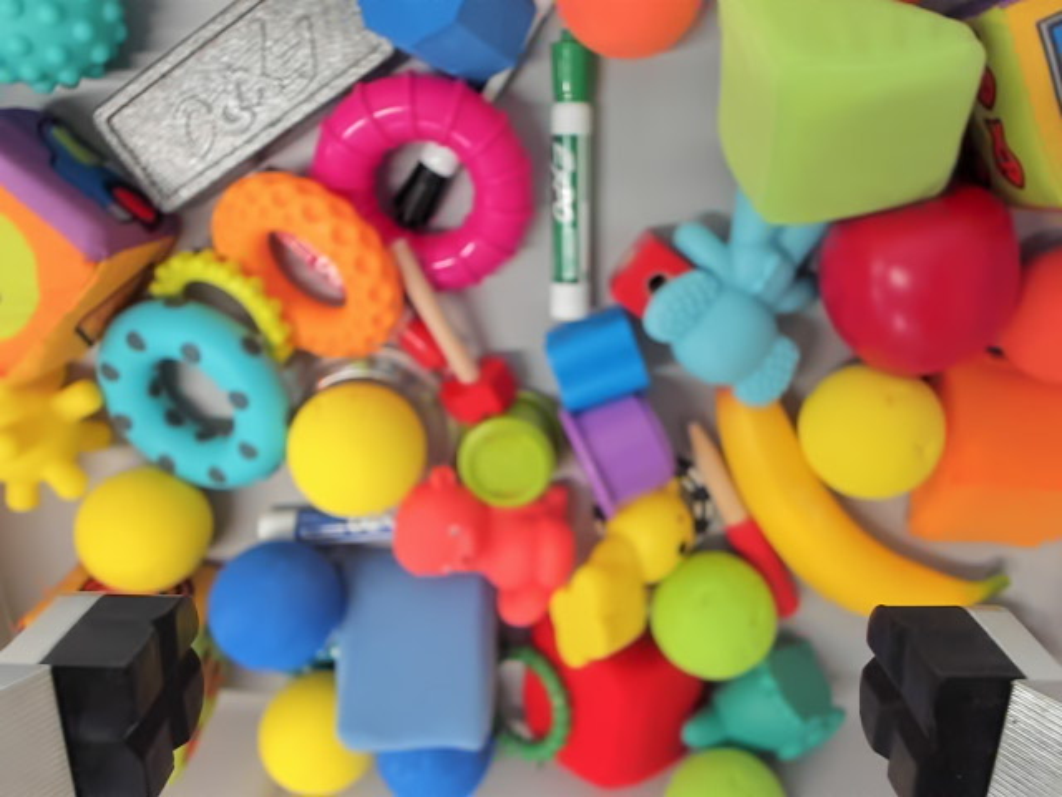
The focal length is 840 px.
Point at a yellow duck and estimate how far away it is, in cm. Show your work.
Location: (618, 573)
Edges: (564, 658), (683, 500)
Size in the image = √((683 - 564)² + (658 - 500)²) = 198 px
True size ≈ 9.6 cm
Distance from the camera = focal length · true size / size in the image = 840 · 9.6 / 198 = 40.7 cm
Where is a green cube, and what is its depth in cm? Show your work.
Location: (847, 100)
Edges: (719, 112), (969, 112)
Size in the image = 969 - 719 = 250 px
True size ≈ 9.3 cm
Distance from the camera = focal length · true size / size in the image = 840 · 9.3 / 250 = 31.2 cm
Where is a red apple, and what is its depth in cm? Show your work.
Location: (923, 281)
Edges: (901, 208), (950, 365)
Size in the image = √((950 - 901)² + (365 - 208)²) = 164 px
True size ≈ 6.9 cm
Distance from the camera = focal length · true size / size in the image = 840 · 6.9 / 164 = 35.3 cm
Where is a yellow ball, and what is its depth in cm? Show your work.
Location: (357, 449)
Edges: (287, 448), (427, 448)
Size in the image = 427 - 287 = 140 px
True size ≈ 6.1 cm
Distance from the camera = focal length · true size / size in the image = 840 · 6.1 / 140 = 36.6 cm
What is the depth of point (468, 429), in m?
0.402
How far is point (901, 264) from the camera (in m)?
0.333
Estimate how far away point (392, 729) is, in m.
0.396
